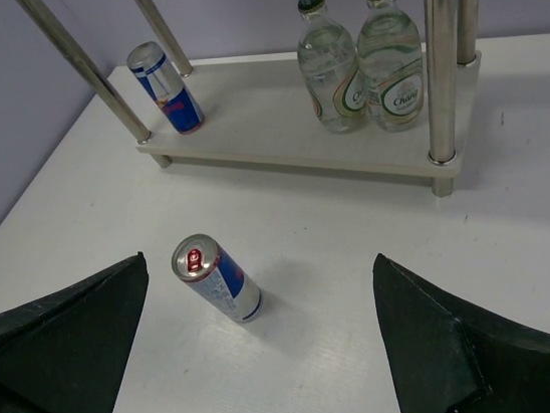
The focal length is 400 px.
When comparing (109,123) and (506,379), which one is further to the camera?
(109,123)

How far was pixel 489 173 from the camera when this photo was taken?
476 mm

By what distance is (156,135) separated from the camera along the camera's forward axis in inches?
25.50

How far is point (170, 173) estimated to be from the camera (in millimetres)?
682

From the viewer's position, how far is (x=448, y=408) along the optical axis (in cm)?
8.3

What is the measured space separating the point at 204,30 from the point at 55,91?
0.37 metres

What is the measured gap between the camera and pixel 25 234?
0.73 meters

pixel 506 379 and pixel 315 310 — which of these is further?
pixel 315 310

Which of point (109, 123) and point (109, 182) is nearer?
point (109, 182)

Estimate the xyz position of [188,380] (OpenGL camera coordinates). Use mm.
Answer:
(-103, -206, -461)

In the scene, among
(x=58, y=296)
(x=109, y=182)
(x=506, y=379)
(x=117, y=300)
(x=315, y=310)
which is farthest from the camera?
(x=109, y=182)

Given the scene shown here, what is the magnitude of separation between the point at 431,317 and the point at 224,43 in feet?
2.64

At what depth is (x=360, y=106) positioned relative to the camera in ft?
1.54

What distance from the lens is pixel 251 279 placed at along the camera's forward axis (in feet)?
1.52

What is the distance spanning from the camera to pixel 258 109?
0.59m

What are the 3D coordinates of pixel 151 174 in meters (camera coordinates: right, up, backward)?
(-0.220, 0.057, -0.700)

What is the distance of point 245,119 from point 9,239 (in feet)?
1.72

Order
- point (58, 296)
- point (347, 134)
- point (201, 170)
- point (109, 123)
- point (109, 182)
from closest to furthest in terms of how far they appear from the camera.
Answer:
point (58, 296)
point (347, 134)
point (201, 170)
point (109, 182)
point (109, 123)

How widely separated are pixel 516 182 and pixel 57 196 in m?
0.77

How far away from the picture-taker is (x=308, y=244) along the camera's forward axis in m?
0.51

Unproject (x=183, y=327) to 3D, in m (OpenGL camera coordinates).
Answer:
(-0.119, -0.155, -0.504)

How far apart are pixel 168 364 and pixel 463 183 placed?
16.72 inches

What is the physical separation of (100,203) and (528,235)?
65.1 cm
